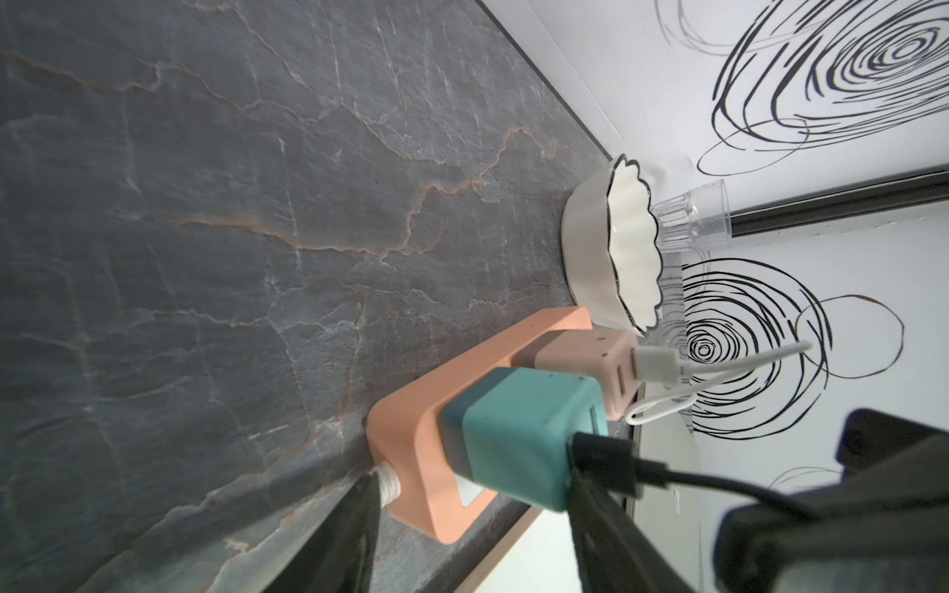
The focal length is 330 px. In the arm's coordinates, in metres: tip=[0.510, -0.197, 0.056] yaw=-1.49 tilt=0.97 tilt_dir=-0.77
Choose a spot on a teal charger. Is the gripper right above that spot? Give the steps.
Teal charger: at (509, 425)
Where the gripper would land: (411, 463)
Gap right in the image: about 0.010 m
Gap up in the image: about 0.016 m
Image right, in the arm's axes = (cos(yaw), sin(yaw)) = (cos(-1.49), sin(-1.49)) = (0.081, -0.997)
Image up, in the arm's axes = (-sin(yaw), cos(yaw)) = (0.997, 0.081)
Move = gap right * image right + gap up * image up = 0.010 * (0.081, -0.997) + 0.016 * (0.997, 0.081) = (0.017, -0.009) m
New position = tip + move = (0.510, -0.197) + (0.017, -0.009) = (0.527, -0.206) m
Length of the move = sqrt(0.017^2 + (-0.009)^2) = 0.019 m
Lined up (within 0.02 m)? 0.019 < 0.02, so yes
